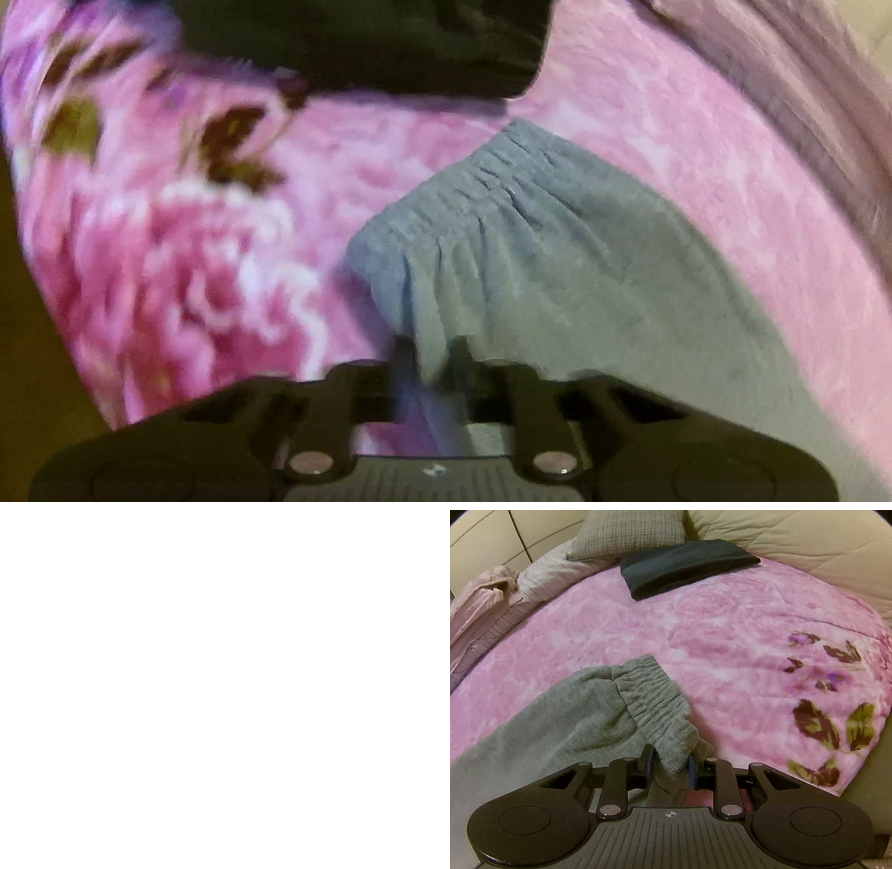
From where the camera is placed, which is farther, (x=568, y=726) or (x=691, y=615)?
(x=691, y=615)

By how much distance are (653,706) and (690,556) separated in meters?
0.455

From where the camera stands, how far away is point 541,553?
1.393 m

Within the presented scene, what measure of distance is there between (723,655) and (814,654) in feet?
0.427

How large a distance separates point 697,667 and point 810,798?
0.214 metres

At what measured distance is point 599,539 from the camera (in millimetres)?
505

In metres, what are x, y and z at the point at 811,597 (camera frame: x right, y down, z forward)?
(0.278, -0.191, 0.295)

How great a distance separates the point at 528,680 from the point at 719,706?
0.345m

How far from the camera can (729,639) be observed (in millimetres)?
273

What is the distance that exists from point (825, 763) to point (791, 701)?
0.253 feet

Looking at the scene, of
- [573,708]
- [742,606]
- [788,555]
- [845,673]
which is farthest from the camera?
[788,555]

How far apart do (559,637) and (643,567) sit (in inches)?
10.71

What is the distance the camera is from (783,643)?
0.247 metres

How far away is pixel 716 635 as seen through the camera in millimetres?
283

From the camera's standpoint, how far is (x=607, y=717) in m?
0.152

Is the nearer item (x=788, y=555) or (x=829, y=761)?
(x=829, y=761)

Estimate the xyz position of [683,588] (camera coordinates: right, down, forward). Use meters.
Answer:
(0.032, -0.225, 0.391)

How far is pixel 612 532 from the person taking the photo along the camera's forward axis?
49.5cm

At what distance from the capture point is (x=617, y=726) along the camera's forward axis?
15.1 cm

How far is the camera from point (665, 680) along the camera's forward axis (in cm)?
15.9

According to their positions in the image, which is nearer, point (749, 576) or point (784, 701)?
point (784, 701)

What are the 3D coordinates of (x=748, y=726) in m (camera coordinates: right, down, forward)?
(0.080, 0.029, 0.194)

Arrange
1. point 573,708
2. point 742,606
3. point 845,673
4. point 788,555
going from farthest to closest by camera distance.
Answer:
1. point 788,555
2. point 742,606
3. point 845,673
4. point 573,708
